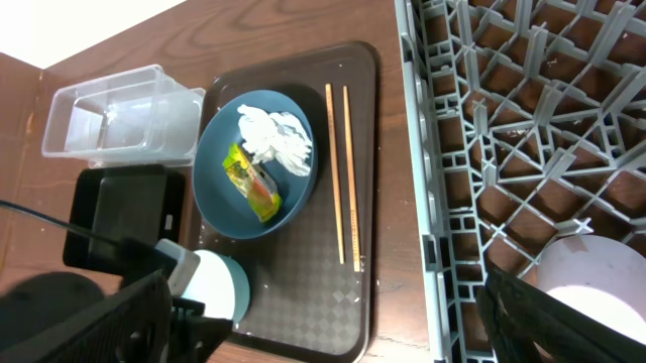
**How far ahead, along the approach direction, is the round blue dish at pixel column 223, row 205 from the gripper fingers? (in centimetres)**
~34.6 centimetres.

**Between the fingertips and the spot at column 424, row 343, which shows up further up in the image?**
The fingertips.

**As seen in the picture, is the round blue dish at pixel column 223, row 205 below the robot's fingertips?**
No.

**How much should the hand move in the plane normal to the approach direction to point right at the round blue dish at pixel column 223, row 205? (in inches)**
5.6 inches left; 6.3 inches down.

